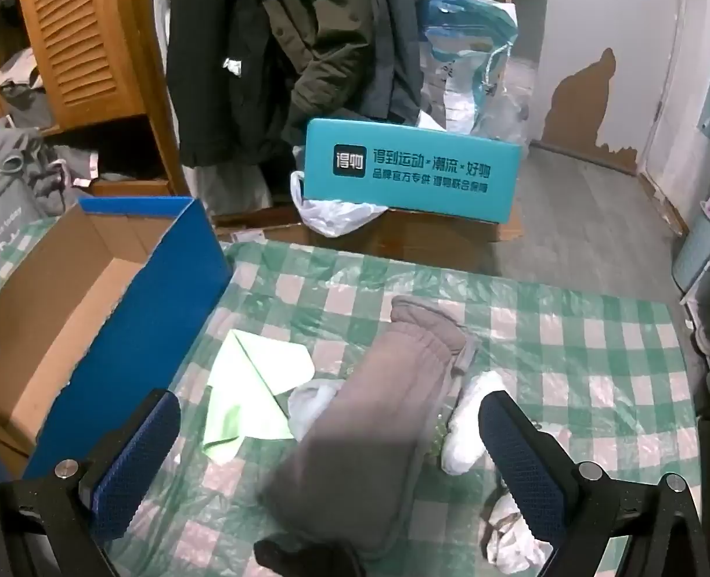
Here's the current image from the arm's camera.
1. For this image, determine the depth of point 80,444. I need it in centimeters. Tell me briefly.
18.9 centimeters, roughly.
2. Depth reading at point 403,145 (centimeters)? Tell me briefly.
Somewhere near 51.9 centimeters.
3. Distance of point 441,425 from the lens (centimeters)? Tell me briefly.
I'd estimate 30.4 centimeters.
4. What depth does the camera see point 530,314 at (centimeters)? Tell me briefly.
That's 36.7 centimeters.
